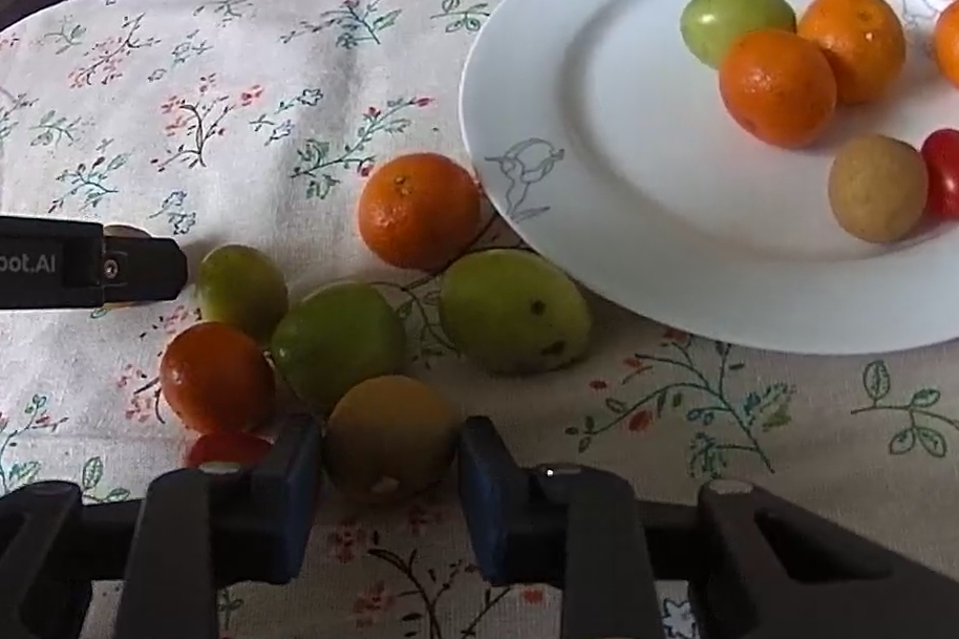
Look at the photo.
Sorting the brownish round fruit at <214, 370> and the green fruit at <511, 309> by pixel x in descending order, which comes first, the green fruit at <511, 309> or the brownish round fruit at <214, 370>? the green fruit
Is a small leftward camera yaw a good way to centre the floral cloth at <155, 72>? yes
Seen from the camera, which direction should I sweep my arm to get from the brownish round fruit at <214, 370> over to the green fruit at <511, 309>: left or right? right
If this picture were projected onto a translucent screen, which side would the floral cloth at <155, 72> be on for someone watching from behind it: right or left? right
